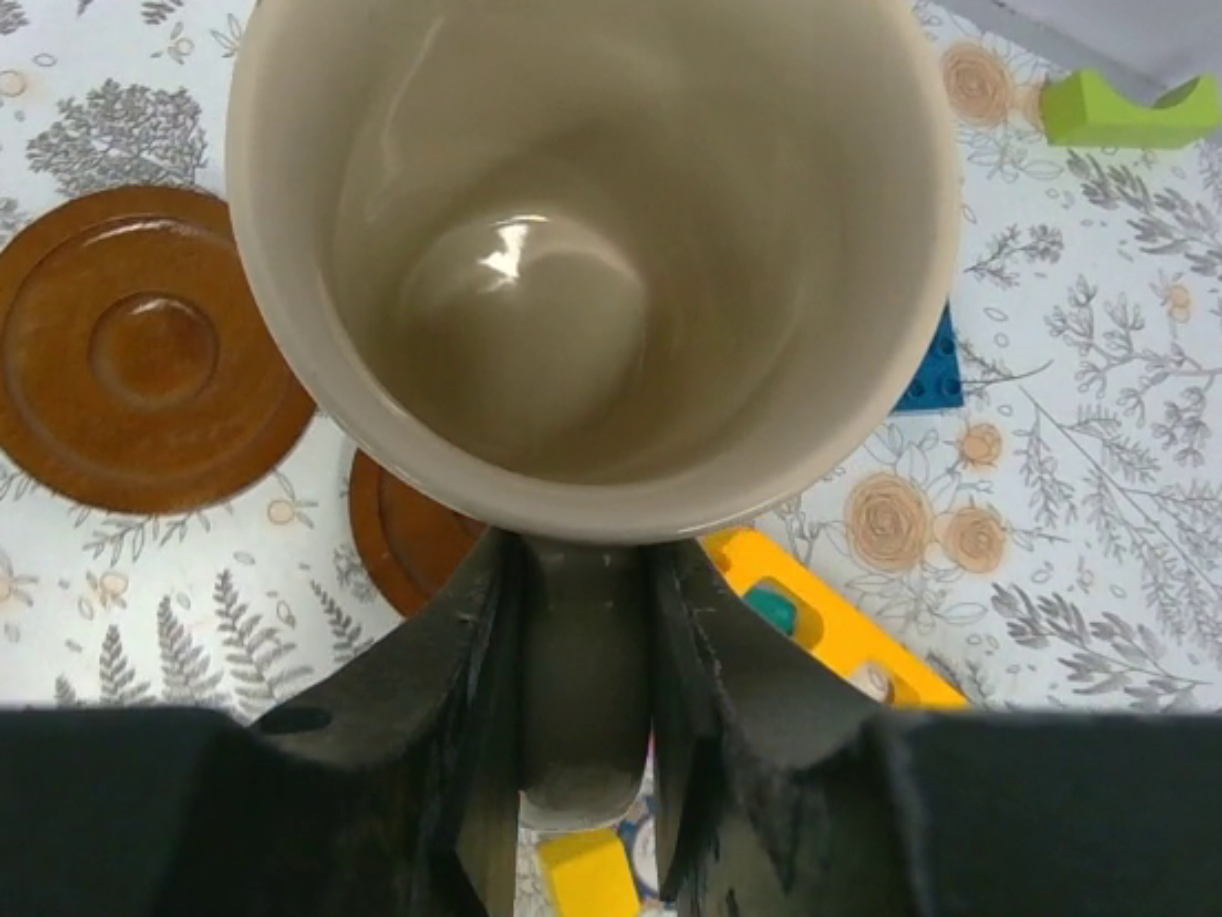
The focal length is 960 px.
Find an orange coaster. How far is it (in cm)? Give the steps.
Location: (145, 402)
Edges: (58, 210), (191, 507)
Span in pixels = sqrt((191 - 58)^2 + (507 - 210)^2) = 325 px
Physical span: about 10.6 cm
Distance from the camera = focal length * physical span / span in pixels = 960 * 10.6 / 325 = 31.3 cm
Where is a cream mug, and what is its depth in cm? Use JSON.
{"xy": [594, 147], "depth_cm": 15.2}
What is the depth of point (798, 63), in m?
0.132
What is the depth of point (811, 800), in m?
0.045
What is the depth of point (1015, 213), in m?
0.423
